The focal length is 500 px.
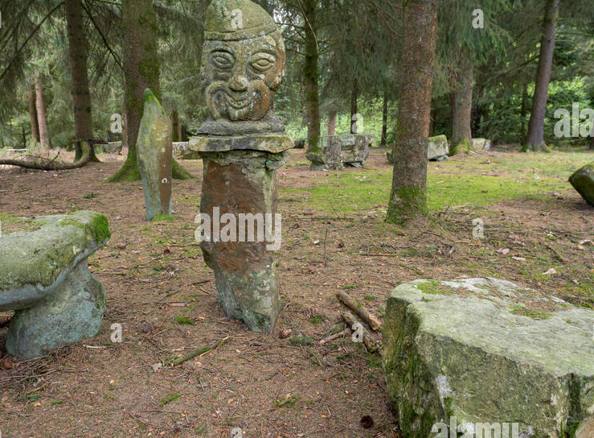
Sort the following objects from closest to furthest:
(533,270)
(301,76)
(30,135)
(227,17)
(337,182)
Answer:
(227,17), (533,270), (337,182), (301,76), (30,135)

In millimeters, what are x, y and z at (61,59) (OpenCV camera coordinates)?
(-8028, -5351, 16686)

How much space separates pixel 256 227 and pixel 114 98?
18.8 metres

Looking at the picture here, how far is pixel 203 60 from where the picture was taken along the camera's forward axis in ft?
12.6

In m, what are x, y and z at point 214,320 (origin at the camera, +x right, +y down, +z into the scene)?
(-0.66, 0.81, 3.84)

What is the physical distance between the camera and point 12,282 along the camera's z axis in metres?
2.70

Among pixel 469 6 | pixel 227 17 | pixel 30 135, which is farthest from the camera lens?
pixel 30 135

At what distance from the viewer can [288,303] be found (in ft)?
13.8

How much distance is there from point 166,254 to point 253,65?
8.38ft

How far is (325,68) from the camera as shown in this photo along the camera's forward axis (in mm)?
16032

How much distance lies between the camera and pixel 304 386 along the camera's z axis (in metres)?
3.10

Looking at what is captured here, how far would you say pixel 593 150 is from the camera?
55.5 feet

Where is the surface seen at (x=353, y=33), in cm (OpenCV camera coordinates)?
(95, -329, 957)

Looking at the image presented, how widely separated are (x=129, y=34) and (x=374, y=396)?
24.6 ft

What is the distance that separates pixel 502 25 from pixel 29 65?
14075 mm

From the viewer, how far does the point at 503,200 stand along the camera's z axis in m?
8.70

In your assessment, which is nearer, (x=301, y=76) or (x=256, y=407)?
(x=256, y=407)

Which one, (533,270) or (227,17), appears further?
(533,270)

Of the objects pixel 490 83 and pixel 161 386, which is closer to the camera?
pixel 161 386

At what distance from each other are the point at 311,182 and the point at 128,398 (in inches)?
333

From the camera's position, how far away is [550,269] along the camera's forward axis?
5.27 m

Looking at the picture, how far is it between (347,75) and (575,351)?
38.0 ft

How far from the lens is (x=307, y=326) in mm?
3856
